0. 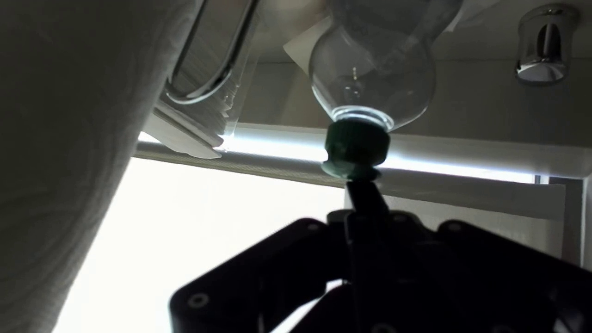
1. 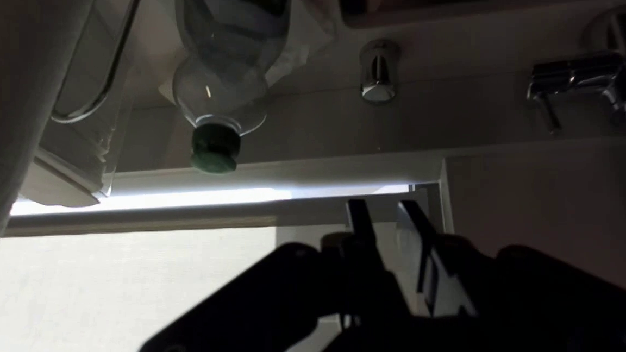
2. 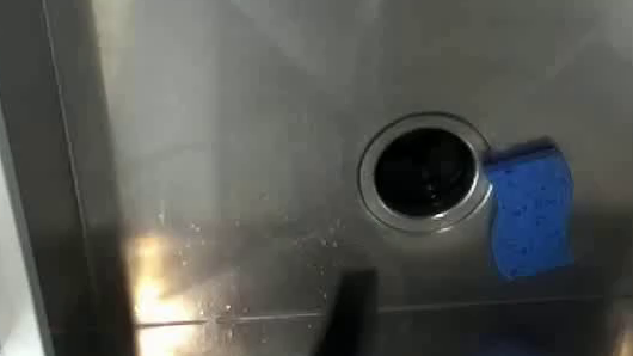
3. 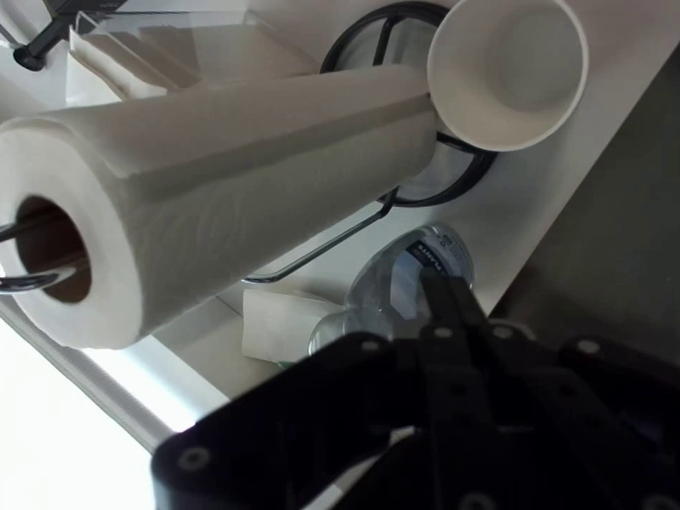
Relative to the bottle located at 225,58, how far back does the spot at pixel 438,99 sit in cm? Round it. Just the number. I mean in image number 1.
26
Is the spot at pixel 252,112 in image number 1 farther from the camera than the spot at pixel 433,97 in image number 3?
No.
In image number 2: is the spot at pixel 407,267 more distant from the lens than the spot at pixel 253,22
Yes.
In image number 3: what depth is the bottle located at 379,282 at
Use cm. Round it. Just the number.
37
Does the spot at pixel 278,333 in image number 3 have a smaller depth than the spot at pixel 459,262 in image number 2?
Yes.
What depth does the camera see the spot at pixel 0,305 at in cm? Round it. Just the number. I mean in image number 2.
58
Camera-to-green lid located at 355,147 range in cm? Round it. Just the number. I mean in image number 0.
15
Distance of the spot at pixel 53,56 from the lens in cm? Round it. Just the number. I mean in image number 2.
68
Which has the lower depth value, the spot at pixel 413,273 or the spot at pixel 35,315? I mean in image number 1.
spot at pixel 413,273
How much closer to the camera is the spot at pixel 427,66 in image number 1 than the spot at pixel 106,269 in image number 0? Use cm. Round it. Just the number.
15
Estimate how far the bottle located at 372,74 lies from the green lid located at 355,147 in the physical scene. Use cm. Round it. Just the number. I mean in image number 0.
3
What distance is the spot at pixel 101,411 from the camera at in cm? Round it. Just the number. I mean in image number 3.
62
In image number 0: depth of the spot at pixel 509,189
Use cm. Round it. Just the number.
44
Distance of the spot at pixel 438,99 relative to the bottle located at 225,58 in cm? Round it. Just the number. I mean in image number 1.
34
